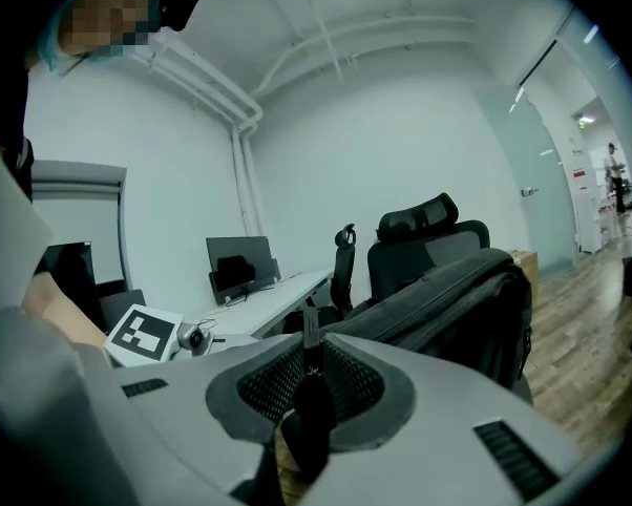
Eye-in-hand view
[request] Compare the point at (x=226, y=315) with the point at (x=226, y=175): which one is closer to the camera?
[reply] The point at (x=226, y=315).
[request] Let me know the depth of the point at (x=214, y=193).
[reply] Approximately 4.4 feet.
[request] Distance of the point at (x=252, y=220) from camera < 2.4 feet? Return a boolean.
[reply] False
